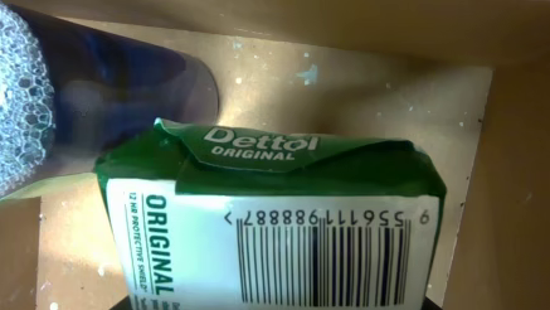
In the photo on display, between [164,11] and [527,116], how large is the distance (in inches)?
4.25

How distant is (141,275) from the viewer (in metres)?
0.066

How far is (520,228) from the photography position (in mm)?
103

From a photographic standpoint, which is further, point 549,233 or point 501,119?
point 501,119

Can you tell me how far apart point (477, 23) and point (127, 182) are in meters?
0.074

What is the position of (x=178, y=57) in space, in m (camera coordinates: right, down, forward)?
(-0.034, -0.034, 0.142)

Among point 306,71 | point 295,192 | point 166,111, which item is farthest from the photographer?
point 306,71

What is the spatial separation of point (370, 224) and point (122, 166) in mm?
39

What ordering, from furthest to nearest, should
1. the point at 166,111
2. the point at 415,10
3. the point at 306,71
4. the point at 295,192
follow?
the point at 306,71 → the point at 166,111 → the point at 415,10 → the point at 295,192

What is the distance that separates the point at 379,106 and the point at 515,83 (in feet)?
0.148

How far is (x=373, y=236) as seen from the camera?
2.37 inches

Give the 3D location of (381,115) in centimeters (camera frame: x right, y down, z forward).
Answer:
(4.1, -1.5, 15.5)

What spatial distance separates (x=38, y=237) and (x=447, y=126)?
7.32 inches

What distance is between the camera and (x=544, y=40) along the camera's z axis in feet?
0.295

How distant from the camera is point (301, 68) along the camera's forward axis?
158 mm

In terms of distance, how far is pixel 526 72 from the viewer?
0.119 metres

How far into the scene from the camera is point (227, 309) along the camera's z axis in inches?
2.63

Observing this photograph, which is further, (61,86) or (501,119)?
(501,119)

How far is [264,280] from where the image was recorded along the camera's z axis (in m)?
0.064

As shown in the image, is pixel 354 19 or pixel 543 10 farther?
pixel 354 19

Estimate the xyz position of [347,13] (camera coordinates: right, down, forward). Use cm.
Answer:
(1.6, -3.2, 9.1)

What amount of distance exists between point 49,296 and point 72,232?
0.036m

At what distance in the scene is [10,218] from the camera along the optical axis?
173 millimetres
